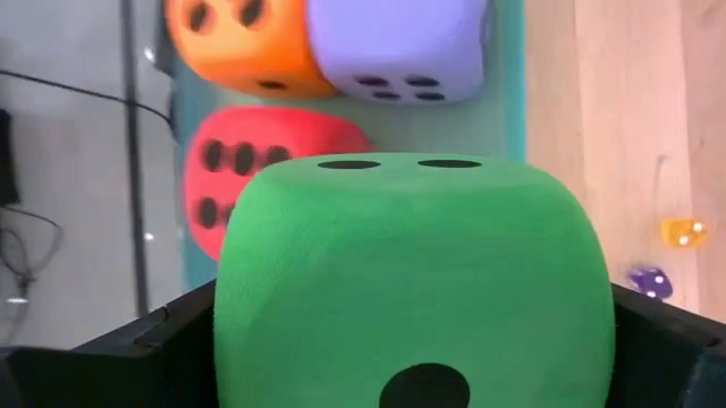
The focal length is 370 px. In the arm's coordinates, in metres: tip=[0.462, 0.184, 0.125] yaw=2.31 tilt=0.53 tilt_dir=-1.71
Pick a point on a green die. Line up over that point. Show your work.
Green die: pixel (414, 287)
Spot straight below the gripper: (400, 271)
Offset right in the picture ~ 0.015 m
Offset up in the picture ~ 0.003 m
Picture right, in the arm's axes = (cos(yaw), sin(yaw)) = (cos(2.31), sin(2.31)) = (-0.674, 0.739)
Picture up, in the arm's axes = (-sin(yaw), cos(yaw)) = (-0.739, -0.674)
Move = offset right * picture right + offset up * picture up = 0.015 * (-0.674, 0.739) + 0.003 * (-0.739, -0.674) = (-0.012, 0.009) m
Target = tip + move = (0.462, 0.184) + (-0.012, 0.009) = (0.450, 0.193) m
Distance to move = sqrt((-0.012)**2 + 0.009**2) = 0.015 m
Already lined up (within 0.02 m)? 0.015 < 0.02, so yes
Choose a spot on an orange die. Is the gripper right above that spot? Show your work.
Orange die: pixel (684, 232)
Spot straight below the gripper: (400, 271)
Offset right in the picture ~ 0.110 m
Offset up in the picture ~ 0.011 m
Picture right, in the arm's axes = (cos(yaw), sin(yaw)) = (cos(2.31), sin(2.31)) = (-0.674, 0.739)
Picture up, in the arm's axes = (-sin(yaw), cos(yaw)) = (-0.739, -0.674)
Move = offset right * picture right + offset up * picture up = 0.110 * (-0.674, 0.739) + 0.011 * (-0.739, -0.674) = (-0.082, 0.074) m
Target = tip + move = (0.462, 0.184) + (-0.082, 0.074) = (0.380, 0.258) m
Distance to move = sqrt((-0.082)**2 + 0.074**2) = 0.110 m
Lined up (within 0.02 m)? 0.110 >= 0.02, so no
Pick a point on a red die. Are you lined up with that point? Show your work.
Red die: pixel (247, 137)
Spot straight below the gripper: (400, 271)
Offset right in the picture ~ -0.083 m
Offset up in the picture ~ 0.056 m
Picture right, in the arm's axes = (cos(yaw), sin(yaw)) = (cos(2.31), sin(2.31)) = (-0.674, 0.739)
Picture up, in the arm's axes = (-sin(yaw), cos(yaw)) = (-0.739, -0.674)
Move = offset right * picture right + offset up * picture up = -0.083 * (-0.674, 0.739) + 0.056 * (-0.739, -0.674) = (0.015, -0.099) m
Target = tip + move = (0.462, 0.184) + (0.015, -0.099) = (0.477, 0.085) m
Distance to move = sqrt(0.015**2 + (-0.099)**2) = 0.100 m
Lined up (within 0.02 m)? 0.100 >= 0.02, so no
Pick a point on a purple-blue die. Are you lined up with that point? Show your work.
Purple-blue die: pixel (649, 279)
Spot straight below the gripper: (400, 271)
Offset right in the picture ~ 0.095 m
Offset up in the picture ~ -0.012 m
Picture right, in the arm's axes = (cos(yaw), sin(yaw)) = (cos(2.31), sin(2.31)) = (-0.674, 0.739)
Picture up, in the arm's axes = (-sin(yaw), cos(yaw)) = (-0.739, -0.674)
Move = offset right * picture right + offset up * picture up = 0.095 * (-0.674, 0.739) + (-0.012) * (-0.739, -0.674) = (-0.055, 0.078) m
Target = tip + move = (0.462, 0.184) + (-0.055, 0.078) = (0.407, 0.262) m
Distance to move = sqrt((-0.055)**2 + 0.078**2) = 0.095 m
Lined up (within 0.02 m)? 0.095 >= 0.02, so no
